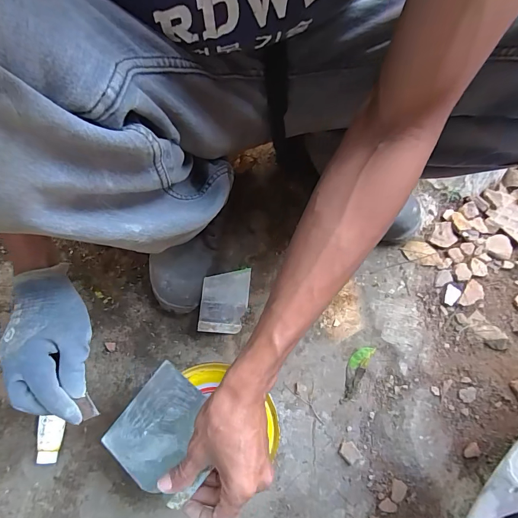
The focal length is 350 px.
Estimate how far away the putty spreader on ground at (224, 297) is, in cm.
58.1
